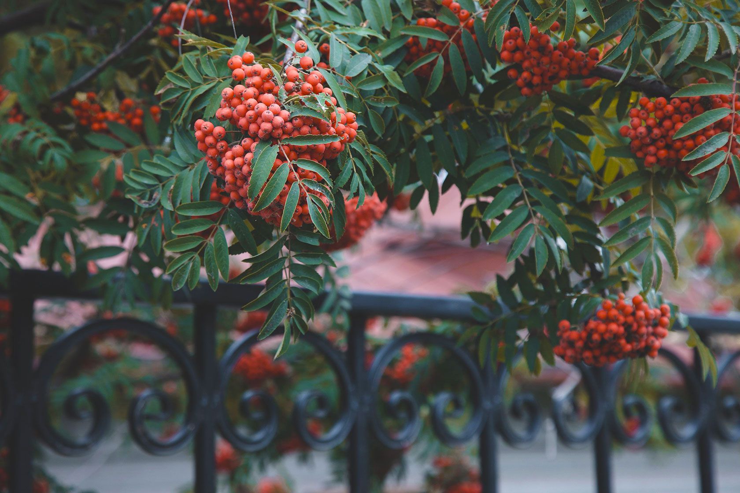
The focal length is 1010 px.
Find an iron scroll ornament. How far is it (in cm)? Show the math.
Pixel: (100, 402)
Edges: (33, 393), (201, 395)
Apparent size = √((201 - 33)² + (395 - 393)²) = 168 px
Real size ≈ 15.5 cm
Distance = focal length × real size / apparent size = 1010 × 15.5 / 168 = 93.2 cm
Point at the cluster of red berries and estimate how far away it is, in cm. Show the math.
Pixel: (271, 129)
Edges: (254, 213), (298, 41)
Apparent size = √((298 - 254)² + (213 - 41)²) = 178 px
Real size ≈ 11.8 cm
Distance = focal length × real size / apparent size = 1010 × 11.8 / 178 = 67.0 cm
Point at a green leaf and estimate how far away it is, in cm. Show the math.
Pixel: (703, 90)
Edges: (670, 95), (732, 87)
Apparent size = √((732 - 670)² + (95 - 87)²) = 63 px
Real size ≈ 4.5 cm
Distance = focal length × real size / apparent size = 1010 × 4.5 / 63 = 72.1 cm
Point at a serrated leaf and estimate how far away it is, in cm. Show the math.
Pixel: (626, 210)
Edges: (599, 225), (649, 196)
Apparent size = √((649 - 599)² + (225 - 196)²) = 58 px
Real size ≈ 4.6 cm
Distance = focal length × real size / apparent size = 1010 × 4.6 / 58 = 80.1 cm
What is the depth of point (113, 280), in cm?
90.0
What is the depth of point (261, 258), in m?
0.714
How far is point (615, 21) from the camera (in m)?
0.752
